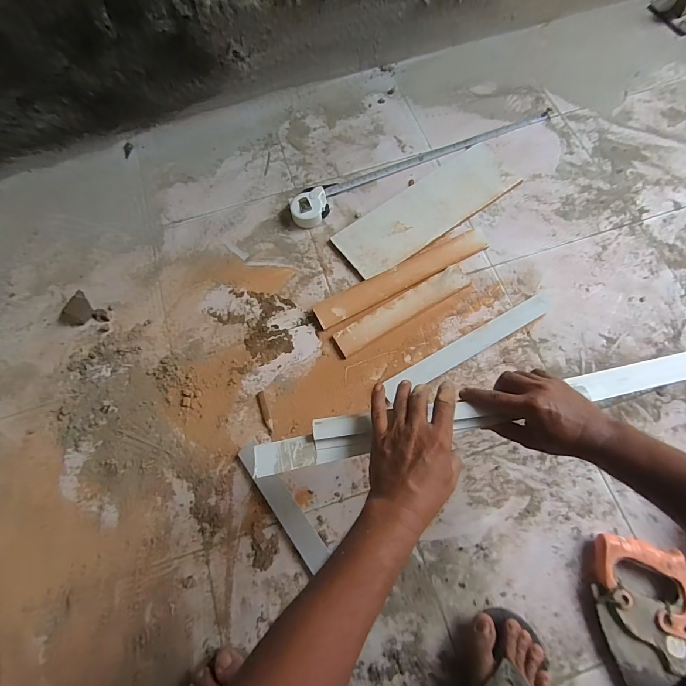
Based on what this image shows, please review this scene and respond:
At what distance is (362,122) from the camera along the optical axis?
2.732ft

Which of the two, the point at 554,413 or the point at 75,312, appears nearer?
the point at 554,413

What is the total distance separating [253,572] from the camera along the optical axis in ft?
1.72

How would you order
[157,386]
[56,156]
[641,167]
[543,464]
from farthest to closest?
[56,156]
[641,167]
[157,386]
[543,464]

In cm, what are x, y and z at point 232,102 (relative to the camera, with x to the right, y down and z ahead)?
(-24.7, -54.3, 86.8)

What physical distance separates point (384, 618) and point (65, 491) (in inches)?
20.80

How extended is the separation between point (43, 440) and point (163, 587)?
32.0cm

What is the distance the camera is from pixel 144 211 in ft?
2.54

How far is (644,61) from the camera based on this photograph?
33.10 inches

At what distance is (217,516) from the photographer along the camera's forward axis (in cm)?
55.6

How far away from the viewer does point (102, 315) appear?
2.284ft

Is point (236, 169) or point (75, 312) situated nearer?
point (75, 312)

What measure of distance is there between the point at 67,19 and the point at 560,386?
3.328 feet

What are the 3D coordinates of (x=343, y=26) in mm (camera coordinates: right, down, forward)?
(4, -656, 793)

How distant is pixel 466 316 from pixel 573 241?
0.879 ft

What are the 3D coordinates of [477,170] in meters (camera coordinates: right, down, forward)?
(0.277, -0.350, 0.751)

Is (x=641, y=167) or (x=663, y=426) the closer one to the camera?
(x=663, y=426)

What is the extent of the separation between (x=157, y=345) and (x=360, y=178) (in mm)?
514

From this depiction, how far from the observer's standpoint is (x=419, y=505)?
1.059 feet

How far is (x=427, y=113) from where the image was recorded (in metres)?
0.83

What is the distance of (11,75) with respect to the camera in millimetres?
745

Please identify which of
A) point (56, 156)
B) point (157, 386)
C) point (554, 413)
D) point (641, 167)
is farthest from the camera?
point (56, 156)

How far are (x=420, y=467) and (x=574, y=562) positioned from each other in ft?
1.17
